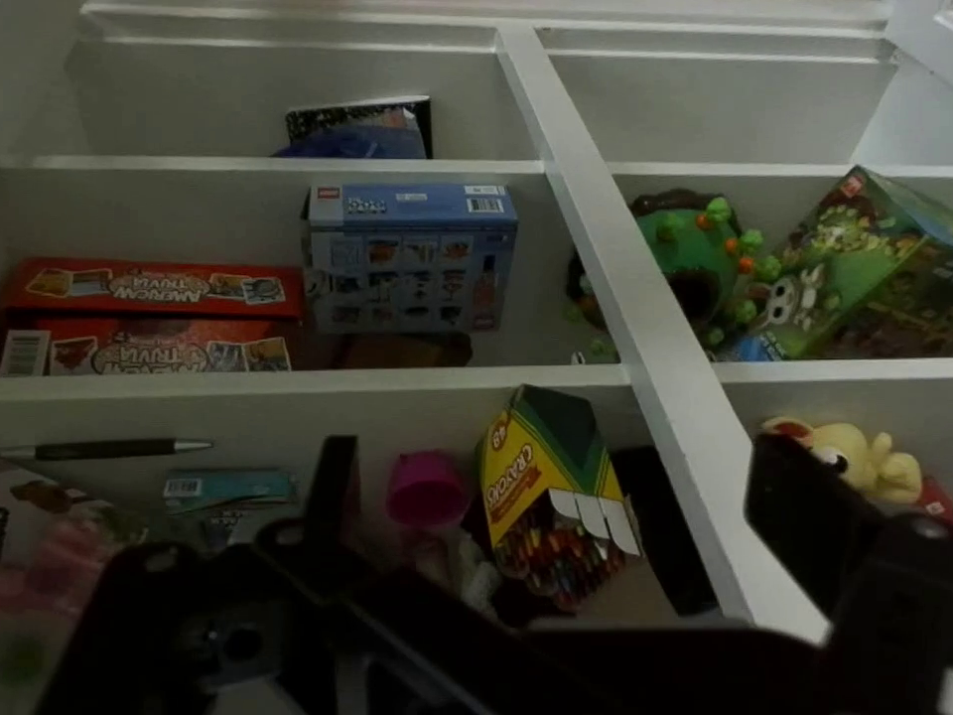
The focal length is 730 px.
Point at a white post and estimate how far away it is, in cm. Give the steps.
Location: (628, 277)
Edges: (617, 349), (687, 320)
Apparent span = √((687 - 617)² + (349 - 320)²) = 76 px
Actual span ≈ 5.1 cm
Depth = focal length · actual span / apparent span = 730 · 5.1 / 76 = 49.0 cm
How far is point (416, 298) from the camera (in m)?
0.70
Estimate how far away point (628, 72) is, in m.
0.89
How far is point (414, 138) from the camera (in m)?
0.89
